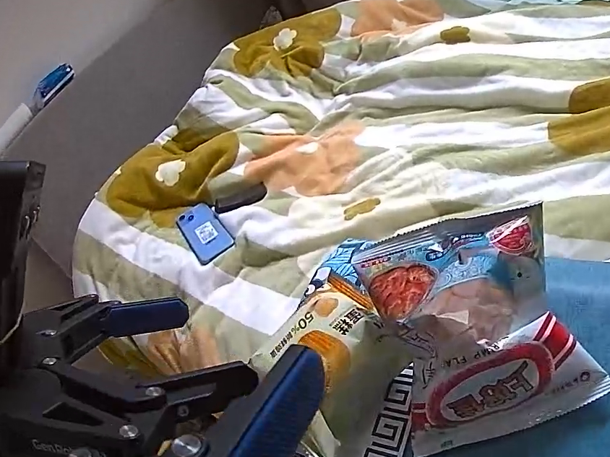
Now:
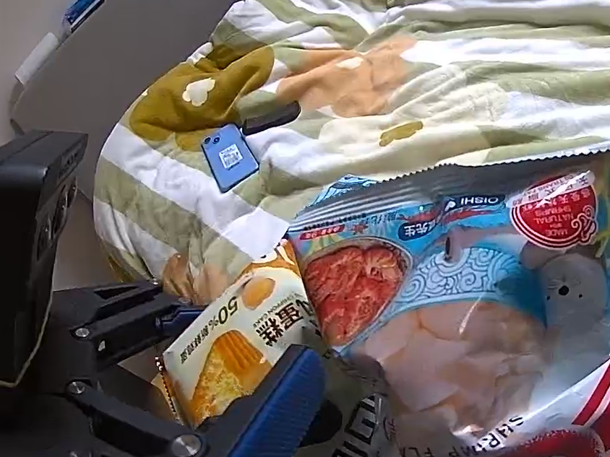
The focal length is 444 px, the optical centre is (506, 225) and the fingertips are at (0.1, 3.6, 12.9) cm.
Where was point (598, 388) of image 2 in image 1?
[543, 324]
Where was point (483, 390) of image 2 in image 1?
[487, 320]
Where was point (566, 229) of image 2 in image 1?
[517, 244]
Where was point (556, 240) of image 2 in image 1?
[513, 249]
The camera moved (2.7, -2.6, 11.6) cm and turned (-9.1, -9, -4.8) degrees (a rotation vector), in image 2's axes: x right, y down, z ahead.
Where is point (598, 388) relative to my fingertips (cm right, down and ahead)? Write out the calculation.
Match in image 1: (543, 324)
Lens distortion: small
Without the rotation = (543, 324) rotated by (9.1, 9, 4.8) degrees = (608, 259)
Shift in y = 259 − 388 = -129 px
Pixels from centre = 259 − 225 = 34 px
Depth = (focal length × move down − pixels from centre × move ahead) ÷ shift = (444 × (-2.6) − 34 × 11.6) ÷ (-129) = (-1154.4 − 394.4) ÷ (-129) = -1548.8 ÷ (-129) = 12.0 cm
Right of the camera ≈ 2.6 cm
Down from the camera ≈ 4.7 cm
Offset = (right, down, depth) − fingertips = (2.6, 4.7, 12.0) − (0.1, 3.6, 12.9) = (2.5, 1.1, -0.9) cm
Between the fingers? maybe
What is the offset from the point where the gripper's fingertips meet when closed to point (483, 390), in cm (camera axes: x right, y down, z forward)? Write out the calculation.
Match in image 1: (487, 320)
Lens distortion: small
Without the rotation = (487, 320) rotated by (9.1, 9, 4.8) degrees = (552, 249)
Shift in y = 249 − 390 = -141 px
Pixels from centre = 249 − 225 = 24 px
Depth = (focal length × move down − pixels from centre × move ahead) ÷ shift = (444 × (-2.6) − 24 × 11.6) ÷ (-141) = (-1154.4 − 278.4) ÷ (-141) = -1432.8 ÷ (-141) = 10.2 cm
Right of the camera ≈ -0.5 cm
Down from the camera ≈ 4.0 cm
Offset = (right, down, depth) − fingertips = (-0.5, 4.0, 10.2) − (0.1, 3.6, 12.9) = (-0.6, 0.4, -2.7) cm
Between the fingers? maybe
